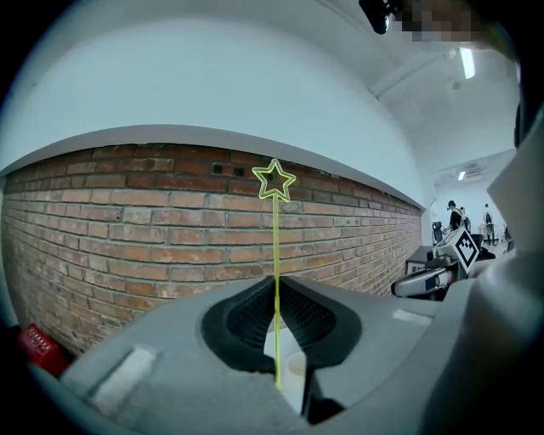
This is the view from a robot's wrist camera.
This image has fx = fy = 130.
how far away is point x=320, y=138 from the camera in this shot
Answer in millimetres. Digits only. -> 410
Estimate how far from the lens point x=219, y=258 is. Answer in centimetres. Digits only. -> 38.0
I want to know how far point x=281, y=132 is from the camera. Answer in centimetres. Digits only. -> 34.7
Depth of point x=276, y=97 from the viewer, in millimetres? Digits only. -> 358
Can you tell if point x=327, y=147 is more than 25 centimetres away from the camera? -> Yes.
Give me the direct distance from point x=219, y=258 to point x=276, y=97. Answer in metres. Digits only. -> 0.588
